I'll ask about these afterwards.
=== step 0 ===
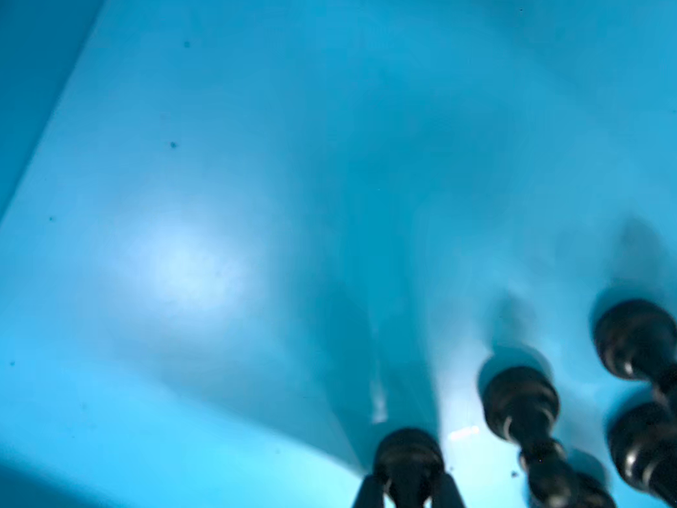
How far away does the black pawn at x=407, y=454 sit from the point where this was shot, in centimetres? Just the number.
9.2
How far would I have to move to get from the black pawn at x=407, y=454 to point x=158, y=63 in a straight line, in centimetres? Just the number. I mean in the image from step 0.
8.2
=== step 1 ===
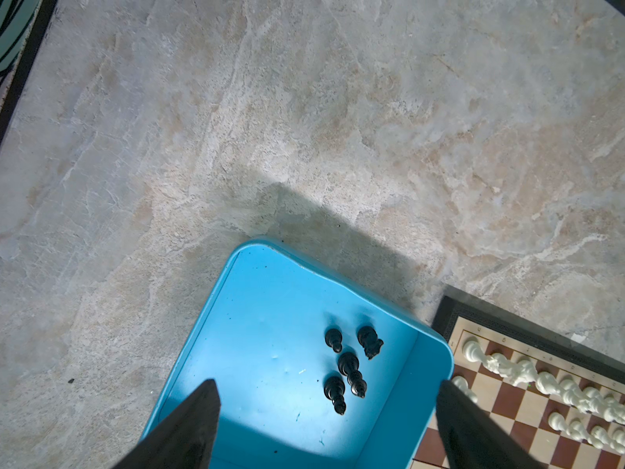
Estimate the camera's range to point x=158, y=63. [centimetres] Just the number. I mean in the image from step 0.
7.2
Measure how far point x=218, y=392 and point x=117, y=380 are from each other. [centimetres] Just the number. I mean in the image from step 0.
1.9
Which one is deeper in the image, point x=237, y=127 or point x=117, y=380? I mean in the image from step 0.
point x=117, y=380
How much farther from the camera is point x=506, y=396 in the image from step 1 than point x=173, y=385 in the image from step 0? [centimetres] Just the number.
15.5
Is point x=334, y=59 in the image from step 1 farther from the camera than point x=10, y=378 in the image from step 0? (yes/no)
yes
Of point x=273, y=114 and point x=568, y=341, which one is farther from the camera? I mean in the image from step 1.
point x=568, y=341
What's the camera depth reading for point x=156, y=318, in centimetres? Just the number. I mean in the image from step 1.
22.5
